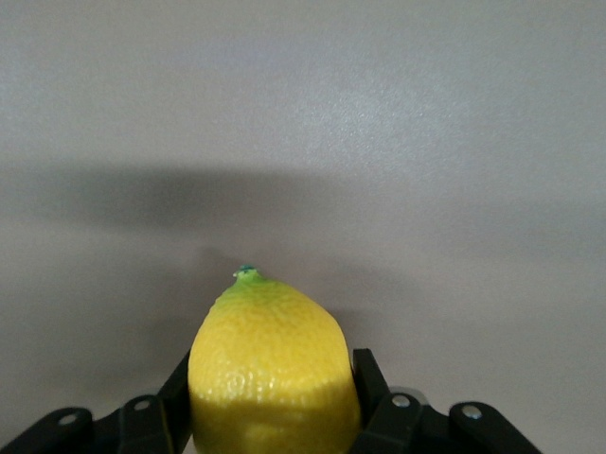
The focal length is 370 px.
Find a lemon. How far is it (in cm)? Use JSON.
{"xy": [270, 380], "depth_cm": 10.4}
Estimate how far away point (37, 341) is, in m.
0.198
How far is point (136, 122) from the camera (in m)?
0.178
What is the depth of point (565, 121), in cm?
18.3
